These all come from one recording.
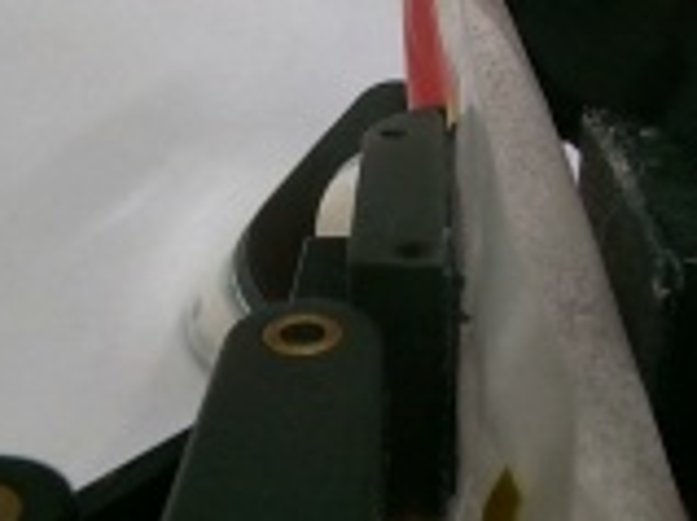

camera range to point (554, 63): 226mm
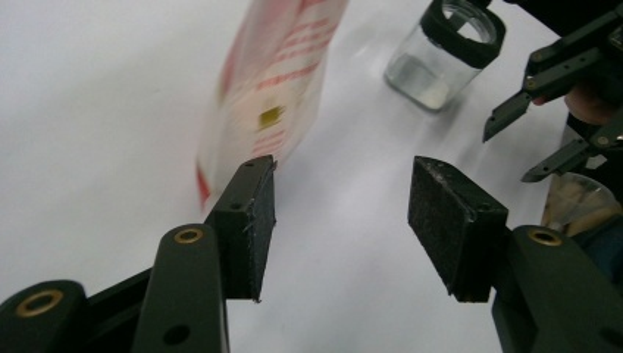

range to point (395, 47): 362mm
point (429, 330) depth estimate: 236mm
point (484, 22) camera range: 295mm
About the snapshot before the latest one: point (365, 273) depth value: 83mm
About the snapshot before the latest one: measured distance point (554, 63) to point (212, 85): 129mm
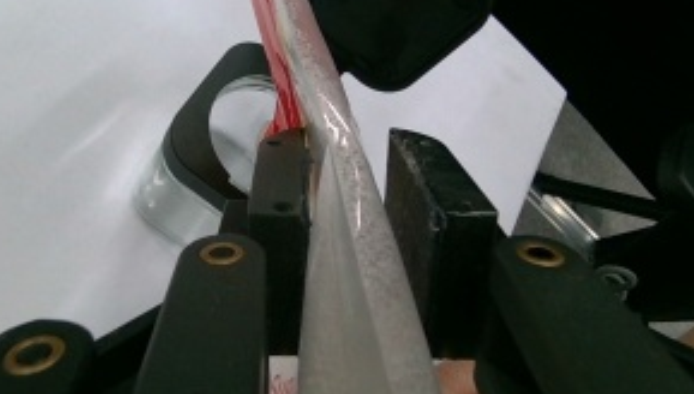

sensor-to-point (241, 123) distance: 304mm
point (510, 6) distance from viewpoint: 1156mm
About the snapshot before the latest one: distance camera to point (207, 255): 64mm
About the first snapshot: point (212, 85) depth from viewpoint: 313mm
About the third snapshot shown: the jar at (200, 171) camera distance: 196mm
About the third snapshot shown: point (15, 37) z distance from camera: 248mm
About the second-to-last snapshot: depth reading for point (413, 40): 289mm
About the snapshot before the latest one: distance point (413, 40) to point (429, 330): 244mm
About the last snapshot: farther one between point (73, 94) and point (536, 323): Point (73, 94)
